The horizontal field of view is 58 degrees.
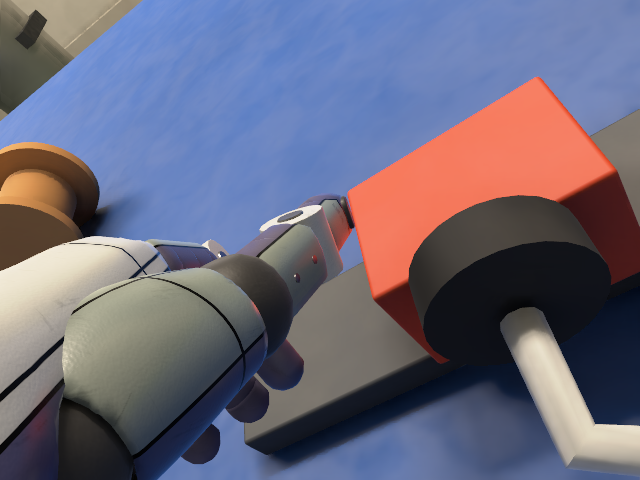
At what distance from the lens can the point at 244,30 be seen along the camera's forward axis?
25.43 inches

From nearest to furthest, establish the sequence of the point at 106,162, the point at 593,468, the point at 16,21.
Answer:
1. the point at 593,468
2. the point at 106,162
3. the point at 16,21

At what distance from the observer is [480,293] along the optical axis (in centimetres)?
15.3

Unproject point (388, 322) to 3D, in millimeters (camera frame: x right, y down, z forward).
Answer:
(31, 38, 265)

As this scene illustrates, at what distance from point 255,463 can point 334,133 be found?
0.232m

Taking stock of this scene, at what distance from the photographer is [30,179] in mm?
526

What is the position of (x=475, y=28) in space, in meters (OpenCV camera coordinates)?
(0.105, -0.142, 0.390)

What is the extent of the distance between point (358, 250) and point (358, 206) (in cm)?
9.8

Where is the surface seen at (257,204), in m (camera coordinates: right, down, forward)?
(-0.046, -0.026, 0.423)

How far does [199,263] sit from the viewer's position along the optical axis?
0.152 metres

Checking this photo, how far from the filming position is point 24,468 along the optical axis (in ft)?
0.205

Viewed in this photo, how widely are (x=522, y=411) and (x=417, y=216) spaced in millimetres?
87

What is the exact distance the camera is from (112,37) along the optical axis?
39.67 inches

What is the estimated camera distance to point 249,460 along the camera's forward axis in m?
0.290

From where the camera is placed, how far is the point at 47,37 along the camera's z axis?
335.5 cm

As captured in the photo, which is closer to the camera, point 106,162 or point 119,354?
point 119,354

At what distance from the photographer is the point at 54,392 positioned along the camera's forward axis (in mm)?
74

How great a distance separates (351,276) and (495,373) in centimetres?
8.8

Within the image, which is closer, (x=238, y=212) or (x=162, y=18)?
(x=238, y=212)

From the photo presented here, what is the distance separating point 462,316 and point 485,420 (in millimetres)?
93

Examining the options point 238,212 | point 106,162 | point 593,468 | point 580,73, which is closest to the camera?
point 593,468

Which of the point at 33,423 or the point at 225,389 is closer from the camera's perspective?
the point at 33,423

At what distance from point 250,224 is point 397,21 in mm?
200
